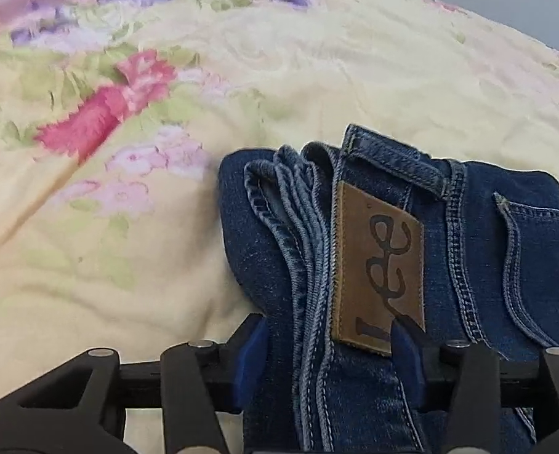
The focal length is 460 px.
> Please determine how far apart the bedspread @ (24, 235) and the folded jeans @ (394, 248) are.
The Euclidean distance from the bedspread @ (24, 235) to the folded jeans @ (394, 248) measures 6.5 inches.
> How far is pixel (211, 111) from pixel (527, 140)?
The 3D distance between pixel (211, 111) and pixel (527, 140) comes to 12.2 inches.
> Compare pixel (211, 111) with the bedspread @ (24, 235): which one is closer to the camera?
In this photo, of pixel (211, 111) and the bedspread @ (24, 235), the one closer to the camera is the bedspread @ (24, 235).
